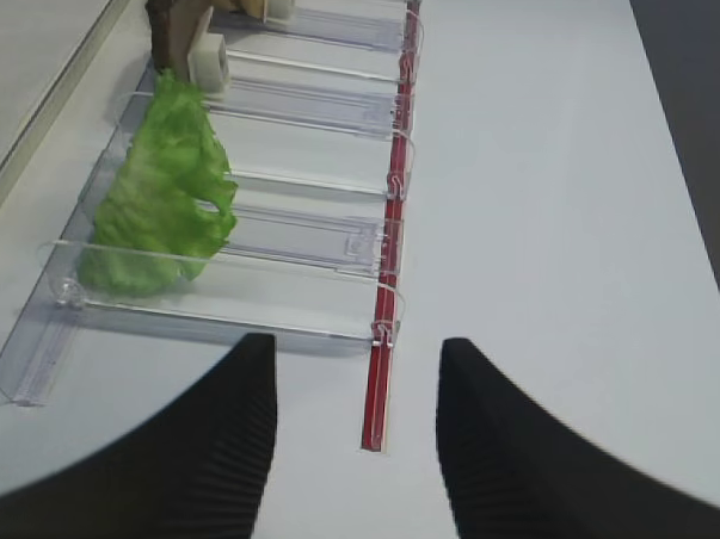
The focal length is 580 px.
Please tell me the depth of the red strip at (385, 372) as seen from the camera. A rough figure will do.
around 31 cm
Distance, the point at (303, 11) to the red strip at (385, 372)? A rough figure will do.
around 33 cm
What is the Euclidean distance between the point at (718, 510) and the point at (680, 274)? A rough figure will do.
around 34 cm
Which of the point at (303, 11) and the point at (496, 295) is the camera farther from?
the point at (303, 11)
